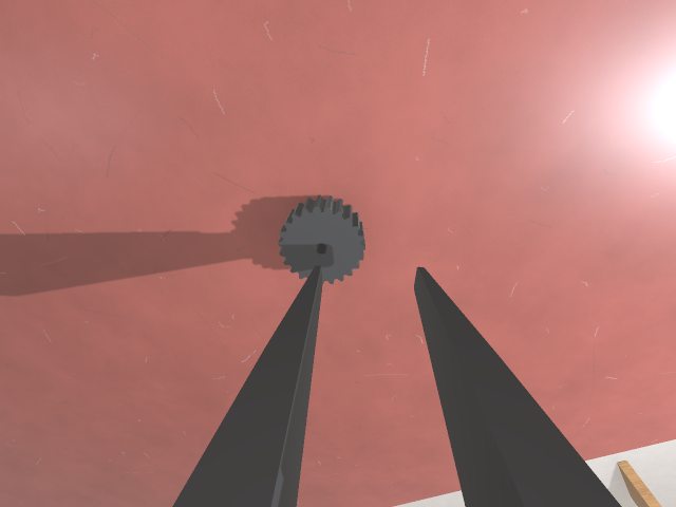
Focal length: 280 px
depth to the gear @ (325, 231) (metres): 0.173
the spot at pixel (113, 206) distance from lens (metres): 0.195
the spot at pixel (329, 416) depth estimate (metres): 0.302
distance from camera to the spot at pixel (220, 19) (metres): 0.144
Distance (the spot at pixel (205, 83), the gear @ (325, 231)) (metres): 0.106
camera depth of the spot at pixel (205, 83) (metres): 0.158
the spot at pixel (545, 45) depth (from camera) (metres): 0.144
